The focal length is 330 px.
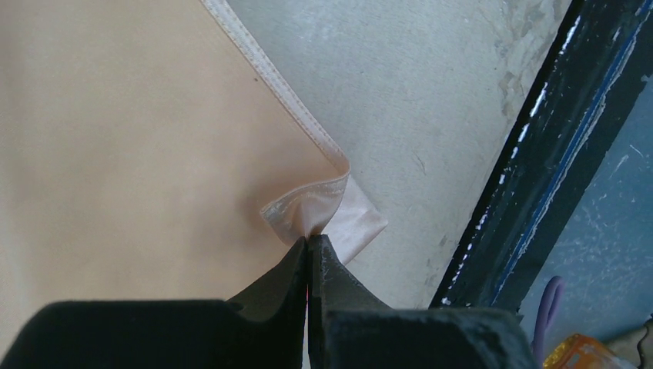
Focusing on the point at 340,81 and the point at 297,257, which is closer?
the point at 297,257

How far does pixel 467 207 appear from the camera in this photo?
24.2 cm

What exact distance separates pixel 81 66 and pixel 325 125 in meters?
0.100

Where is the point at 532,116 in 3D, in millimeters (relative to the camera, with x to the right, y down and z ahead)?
(140, -50, 229)

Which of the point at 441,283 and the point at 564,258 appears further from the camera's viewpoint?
the point at 564,258

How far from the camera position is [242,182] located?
0.156m

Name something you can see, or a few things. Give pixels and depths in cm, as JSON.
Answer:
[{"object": "napkin", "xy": [303, 211], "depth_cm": 14.8}]

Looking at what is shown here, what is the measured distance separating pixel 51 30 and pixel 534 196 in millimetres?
305

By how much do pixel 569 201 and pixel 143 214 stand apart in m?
0.322

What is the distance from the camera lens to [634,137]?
286 mm

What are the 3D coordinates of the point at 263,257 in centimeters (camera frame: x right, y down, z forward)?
(-3.6, 3.7, 17.5)

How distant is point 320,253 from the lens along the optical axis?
0.124 m

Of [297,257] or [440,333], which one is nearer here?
[440,333]

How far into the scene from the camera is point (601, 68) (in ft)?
0.769

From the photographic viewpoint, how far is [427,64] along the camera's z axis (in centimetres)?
17.8

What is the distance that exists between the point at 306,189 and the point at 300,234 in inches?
0.81

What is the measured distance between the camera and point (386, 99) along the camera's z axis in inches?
6.93

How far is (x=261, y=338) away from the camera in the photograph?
0.186ft
